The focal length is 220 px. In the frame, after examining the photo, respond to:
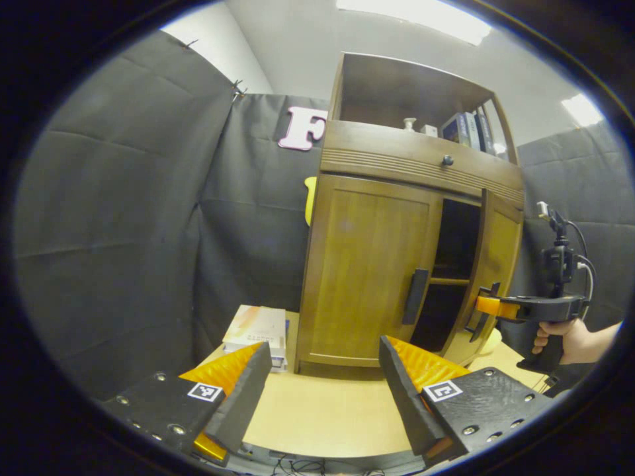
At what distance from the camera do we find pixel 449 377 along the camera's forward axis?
2.44 inches

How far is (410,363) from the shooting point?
8.4cm

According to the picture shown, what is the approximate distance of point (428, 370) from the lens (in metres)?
0.073

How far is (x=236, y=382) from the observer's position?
0.233 feet

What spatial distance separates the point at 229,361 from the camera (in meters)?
0.089
